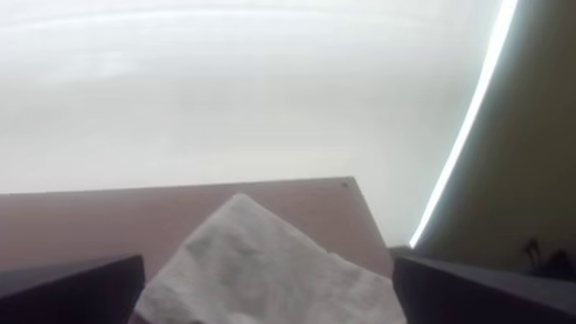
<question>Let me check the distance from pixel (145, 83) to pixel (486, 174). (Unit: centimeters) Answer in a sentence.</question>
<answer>The segment joining pixel (145, 83) and pixel (486, 174) has a length of 79.3 cm.</answer>
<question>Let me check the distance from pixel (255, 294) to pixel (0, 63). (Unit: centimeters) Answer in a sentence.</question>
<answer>The segment joining pixel (255, 294) and pixel (0, 63) has a length of 52.3 cm.</answer>
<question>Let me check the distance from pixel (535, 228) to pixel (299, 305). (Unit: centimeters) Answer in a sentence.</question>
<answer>The segment joining pixel (535, 228) and pixel (299, 305) has a length of 113.1 cm.</answer>
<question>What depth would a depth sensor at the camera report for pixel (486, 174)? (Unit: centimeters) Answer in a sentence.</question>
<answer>The range from the camera to pixel (486, 174) is 90.5 cm.</answer>
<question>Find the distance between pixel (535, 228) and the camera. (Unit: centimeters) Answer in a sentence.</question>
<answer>Measured from the camera, pixel (535, 228) is 115.6 cm away.</answer>
